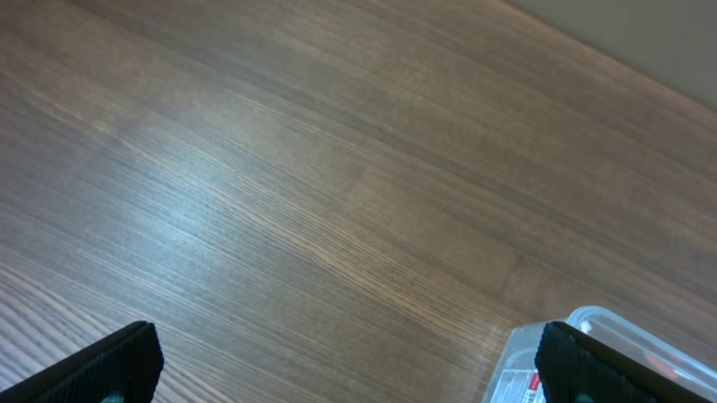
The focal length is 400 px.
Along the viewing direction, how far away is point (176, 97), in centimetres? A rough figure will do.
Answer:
37 cm
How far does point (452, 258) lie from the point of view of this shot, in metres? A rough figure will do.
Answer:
0.36 m
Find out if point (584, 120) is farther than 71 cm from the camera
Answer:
nope
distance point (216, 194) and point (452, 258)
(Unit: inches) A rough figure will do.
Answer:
9 in
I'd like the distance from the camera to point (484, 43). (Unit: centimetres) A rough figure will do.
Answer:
45 cm
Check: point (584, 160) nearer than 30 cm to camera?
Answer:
nope
